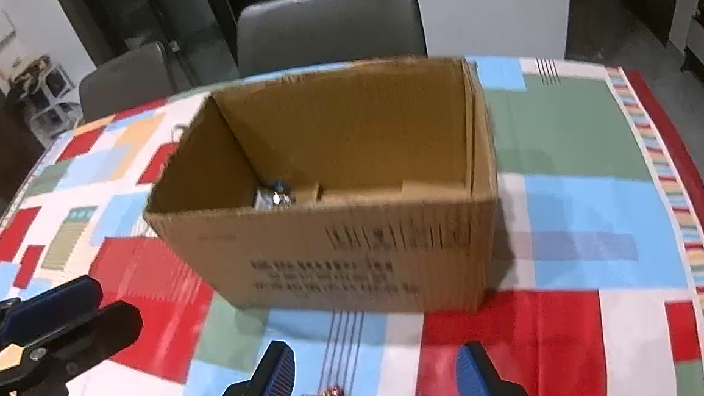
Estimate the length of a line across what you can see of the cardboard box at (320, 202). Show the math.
Real size ≈ 19.7 cm
Endpoints: (320, 71), (320, 308)
Size in the image = 308 − 71 = 237 px
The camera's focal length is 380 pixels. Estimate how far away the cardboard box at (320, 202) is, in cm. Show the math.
Depth = focal length × real size / size in the image = 380 × 19.7 / 237 = 31.6 cm
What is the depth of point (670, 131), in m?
0.38
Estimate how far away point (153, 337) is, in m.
0.35
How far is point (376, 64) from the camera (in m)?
0.27
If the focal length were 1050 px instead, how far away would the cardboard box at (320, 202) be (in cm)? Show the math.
Depth = focal length × real size / size in the image = 1050 × 19.7 / 237 = 87.3 cm
